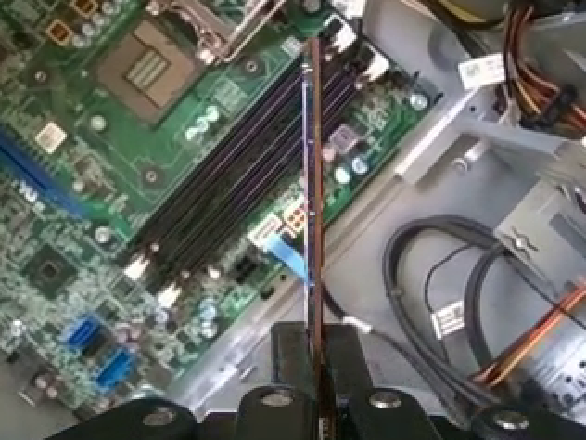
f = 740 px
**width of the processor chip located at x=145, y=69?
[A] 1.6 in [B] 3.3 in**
A

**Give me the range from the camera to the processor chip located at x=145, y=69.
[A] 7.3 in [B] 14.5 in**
B

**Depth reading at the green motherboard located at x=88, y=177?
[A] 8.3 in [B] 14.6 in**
B

